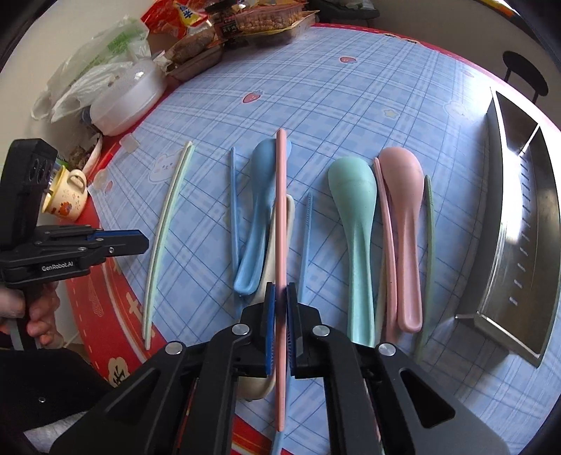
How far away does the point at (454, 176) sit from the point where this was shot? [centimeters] 13.7 centimeters, roughly.
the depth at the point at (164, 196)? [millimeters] Around 215 millimeters.
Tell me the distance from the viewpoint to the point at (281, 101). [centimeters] 22.2 centimeters.
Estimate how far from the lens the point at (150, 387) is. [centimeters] I'd estimate 4.8 centimeters.
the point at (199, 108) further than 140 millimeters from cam Yes.
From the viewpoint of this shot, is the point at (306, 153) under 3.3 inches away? No.
